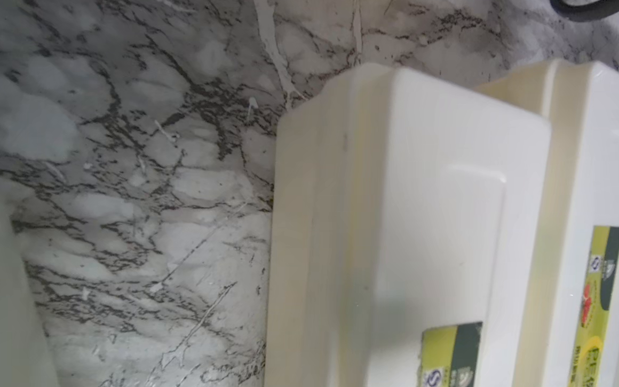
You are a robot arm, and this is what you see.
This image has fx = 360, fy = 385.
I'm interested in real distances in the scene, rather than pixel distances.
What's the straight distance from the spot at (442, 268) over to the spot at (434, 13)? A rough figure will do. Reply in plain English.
The straight-line distance between the spot at (442, 268) and the spot at (434, 13) is 160 millimeters.
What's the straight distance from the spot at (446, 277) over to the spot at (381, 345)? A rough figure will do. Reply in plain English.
The straight-line distance between the spot at (446, 277) and the spot at (381, 345) is 29 millimeters.
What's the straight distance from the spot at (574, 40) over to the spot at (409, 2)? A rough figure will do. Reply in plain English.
The straight-line distance between the spot at (574, 40) and the spot at (409, 2) is 160 millimeters.
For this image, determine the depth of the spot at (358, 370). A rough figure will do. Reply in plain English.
The spot at (358, 370) is at a depth of 96 millimeters.
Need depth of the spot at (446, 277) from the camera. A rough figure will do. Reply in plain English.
From the lens, the spot at (446, 277) is about 105 millimeters away.
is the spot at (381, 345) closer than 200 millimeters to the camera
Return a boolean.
true
